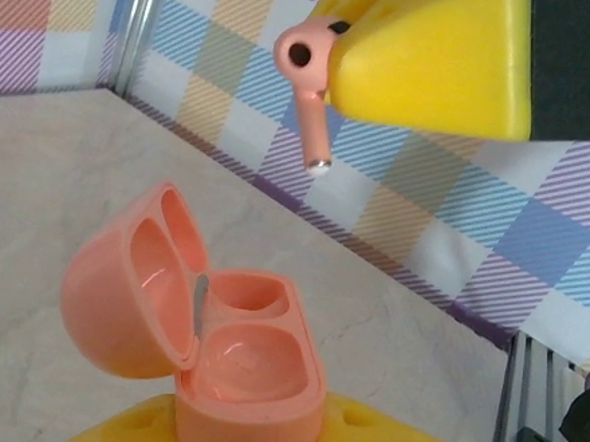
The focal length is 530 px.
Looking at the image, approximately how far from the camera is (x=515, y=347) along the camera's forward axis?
704mm

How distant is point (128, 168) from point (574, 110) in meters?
0.609

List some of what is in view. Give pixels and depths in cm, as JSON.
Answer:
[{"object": "salmon-pink charging case", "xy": [233, 371], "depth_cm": 7.9}, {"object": "salmon-pink earbud", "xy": [306, 71], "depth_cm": 10.6}]

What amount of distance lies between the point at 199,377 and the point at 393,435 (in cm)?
2.8

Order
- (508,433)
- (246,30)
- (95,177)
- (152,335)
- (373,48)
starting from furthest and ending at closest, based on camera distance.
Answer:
(246,30) > (95,177) > (508,433) > (373,48) > (152,335)

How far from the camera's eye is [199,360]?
0.076 meters

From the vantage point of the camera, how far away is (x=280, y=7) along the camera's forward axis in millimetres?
765

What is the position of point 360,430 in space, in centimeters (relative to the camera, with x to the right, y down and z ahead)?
(0.9, 2.9, 7.4)

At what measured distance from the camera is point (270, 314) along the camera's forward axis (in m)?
0.096

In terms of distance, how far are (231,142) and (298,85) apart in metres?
0.761

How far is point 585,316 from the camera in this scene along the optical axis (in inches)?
27.86

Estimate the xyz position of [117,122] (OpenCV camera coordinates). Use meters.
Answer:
(-0.259, -0.144, 0.749)

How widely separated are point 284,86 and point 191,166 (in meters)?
0.191

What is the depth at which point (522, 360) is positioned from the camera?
2.212 feet

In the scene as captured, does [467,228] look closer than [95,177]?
No

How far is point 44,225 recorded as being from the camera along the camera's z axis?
0.489 m

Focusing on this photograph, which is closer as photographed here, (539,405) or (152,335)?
(152,335)

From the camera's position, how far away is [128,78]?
882mm
